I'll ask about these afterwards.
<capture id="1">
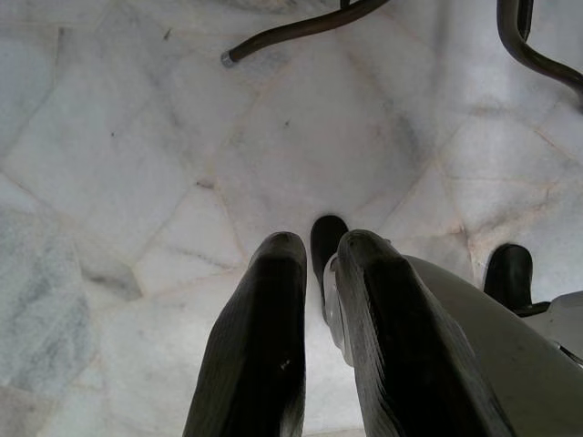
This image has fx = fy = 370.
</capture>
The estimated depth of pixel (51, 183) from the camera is 68 cm.
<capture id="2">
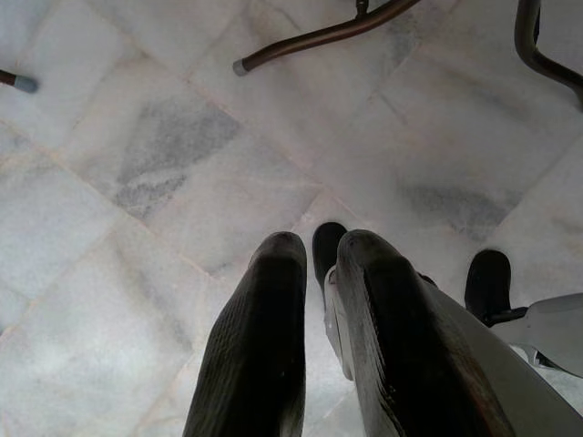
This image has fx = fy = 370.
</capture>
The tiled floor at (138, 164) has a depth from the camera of 67 cm.
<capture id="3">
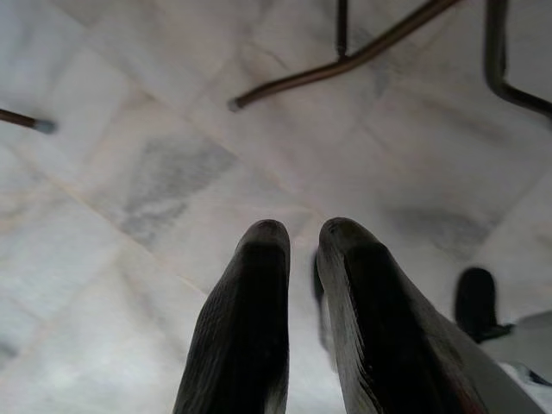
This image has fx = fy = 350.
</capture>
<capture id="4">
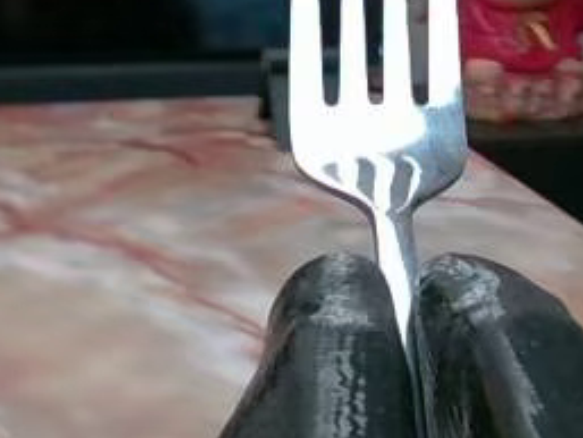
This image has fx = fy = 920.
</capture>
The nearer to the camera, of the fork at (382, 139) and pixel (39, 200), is the fork at (382, 139).
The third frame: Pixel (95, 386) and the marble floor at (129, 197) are 37 cm apart.
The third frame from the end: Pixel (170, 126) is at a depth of 67 cm.
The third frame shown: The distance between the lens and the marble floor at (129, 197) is 69 cm.
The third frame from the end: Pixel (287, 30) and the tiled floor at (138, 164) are 36 cm apart.
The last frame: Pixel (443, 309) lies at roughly 9 cm from the camera.
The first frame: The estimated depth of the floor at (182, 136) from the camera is 67 cm.
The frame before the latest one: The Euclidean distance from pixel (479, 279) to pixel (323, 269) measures 67 cm.
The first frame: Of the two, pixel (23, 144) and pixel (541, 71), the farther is pixel (23, 144).
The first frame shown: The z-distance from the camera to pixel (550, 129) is 65 cm.
